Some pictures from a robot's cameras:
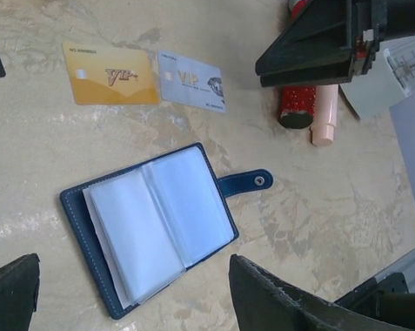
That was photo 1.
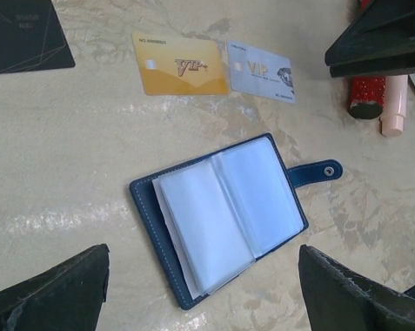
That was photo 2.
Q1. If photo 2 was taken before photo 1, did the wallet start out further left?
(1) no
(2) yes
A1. 1

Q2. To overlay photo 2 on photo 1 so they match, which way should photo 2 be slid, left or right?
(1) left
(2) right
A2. 1

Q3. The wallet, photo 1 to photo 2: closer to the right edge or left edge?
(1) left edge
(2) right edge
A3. 2

